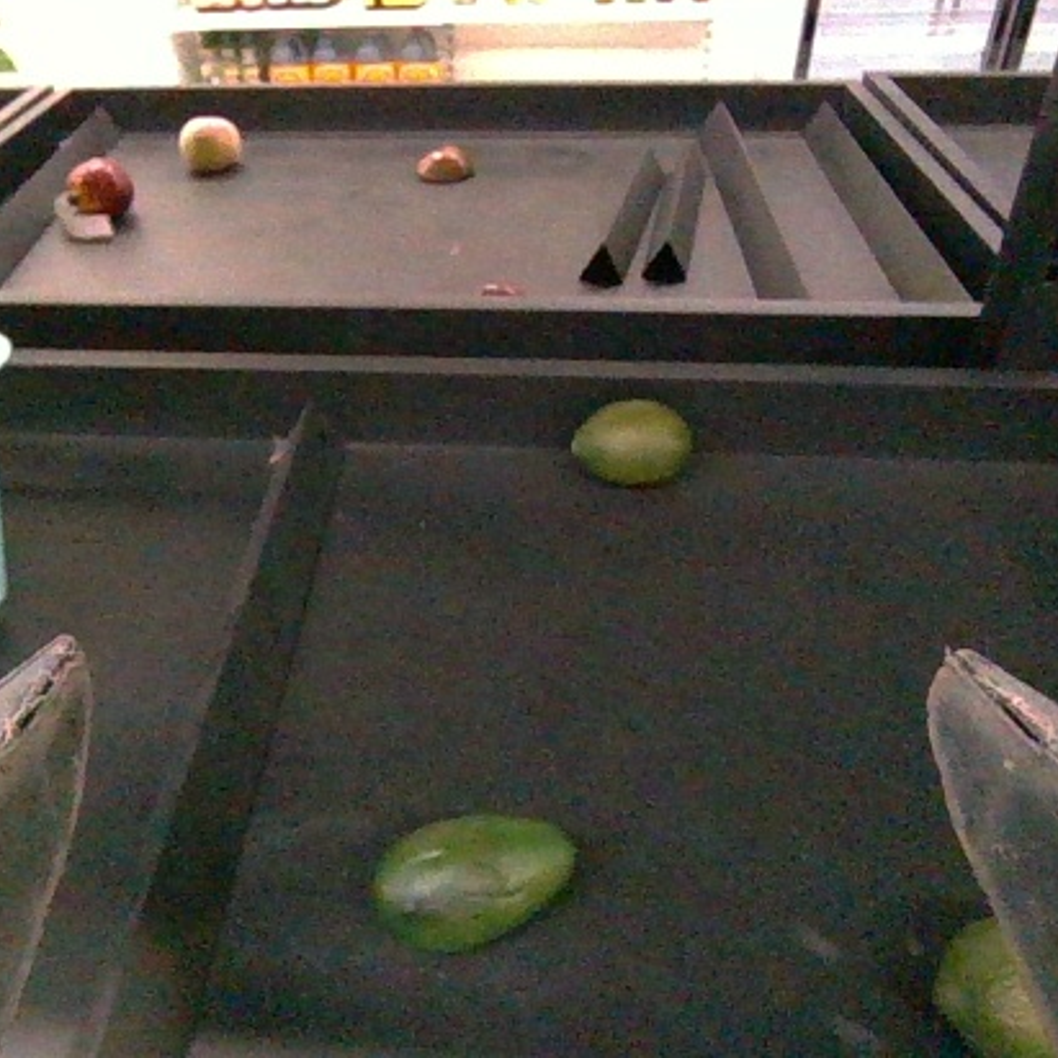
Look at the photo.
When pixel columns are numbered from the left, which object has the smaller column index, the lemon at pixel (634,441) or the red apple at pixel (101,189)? The red apple.
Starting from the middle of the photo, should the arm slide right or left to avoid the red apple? Right.
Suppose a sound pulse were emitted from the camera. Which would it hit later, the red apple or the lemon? The red apple.
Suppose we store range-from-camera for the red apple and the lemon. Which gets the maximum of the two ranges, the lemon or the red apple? The red apple.
